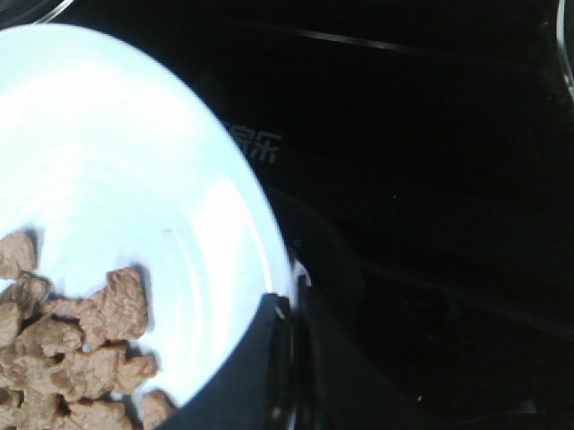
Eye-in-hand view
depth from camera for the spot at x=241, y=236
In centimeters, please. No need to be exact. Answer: 12 centimeters
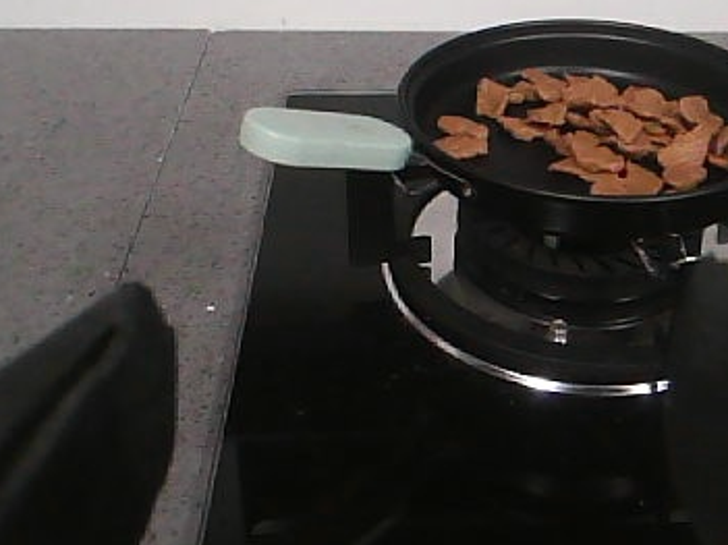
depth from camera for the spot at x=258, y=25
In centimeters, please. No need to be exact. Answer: 69 centimeters
